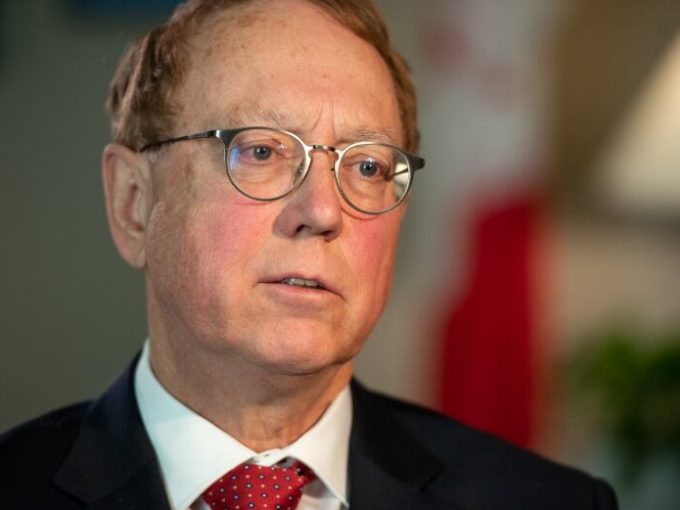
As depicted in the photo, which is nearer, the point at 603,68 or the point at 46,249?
the point at 46,249

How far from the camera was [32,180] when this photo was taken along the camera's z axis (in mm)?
4009

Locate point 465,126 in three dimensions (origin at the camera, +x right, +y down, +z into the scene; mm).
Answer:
(551, -564, 4199)

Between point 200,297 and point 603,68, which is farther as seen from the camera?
point 603,68

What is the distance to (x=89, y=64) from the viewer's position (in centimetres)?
408

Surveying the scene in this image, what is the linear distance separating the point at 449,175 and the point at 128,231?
8.67ft

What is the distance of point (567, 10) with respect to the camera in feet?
14.8

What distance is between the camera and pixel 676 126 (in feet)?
20.1

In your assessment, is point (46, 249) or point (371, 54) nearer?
point (371, 54)

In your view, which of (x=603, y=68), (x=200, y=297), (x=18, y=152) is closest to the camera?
(x=200, y=297)

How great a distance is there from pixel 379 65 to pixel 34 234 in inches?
105

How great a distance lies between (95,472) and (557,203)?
530 cm

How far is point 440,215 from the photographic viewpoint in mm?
4263

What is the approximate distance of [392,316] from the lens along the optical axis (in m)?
4.34

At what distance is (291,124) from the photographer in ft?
5.13

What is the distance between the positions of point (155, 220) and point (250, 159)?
21 centimetres

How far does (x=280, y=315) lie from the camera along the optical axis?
150 centimetres

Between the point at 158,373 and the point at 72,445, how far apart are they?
0.19 metres

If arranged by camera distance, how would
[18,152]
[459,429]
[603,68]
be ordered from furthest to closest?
[603,68]
[18,152]
[459,429]

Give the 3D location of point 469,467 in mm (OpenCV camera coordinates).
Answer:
(241, 396, 1781)

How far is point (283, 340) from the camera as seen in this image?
1.50 meters

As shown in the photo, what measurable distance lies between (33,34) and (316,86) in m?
2.85

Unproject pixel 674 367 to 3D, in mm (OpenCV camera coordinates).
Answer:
(1453, 488, 4130)
